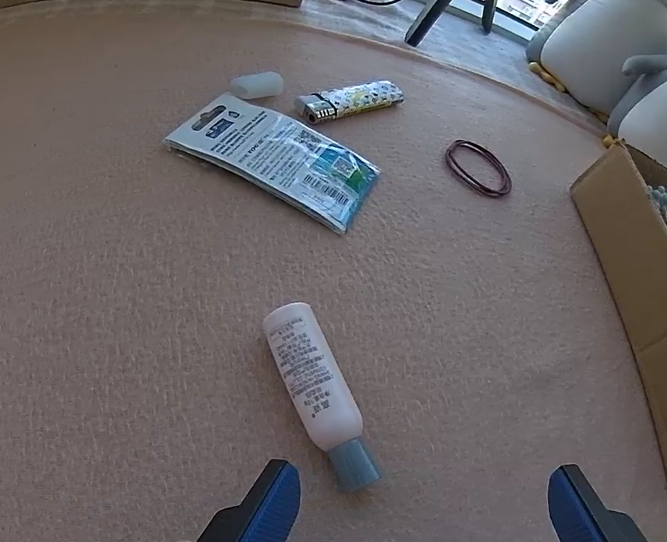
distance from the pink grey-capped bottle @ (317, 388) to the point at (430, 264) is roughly 10.2 centimeters
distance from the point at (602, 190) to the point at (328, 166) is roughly 20.5 centimeters
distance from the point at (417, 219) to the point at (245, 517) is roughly 18.8 centimeters
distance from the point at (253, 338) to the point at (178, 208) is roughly 7.5 centimeters
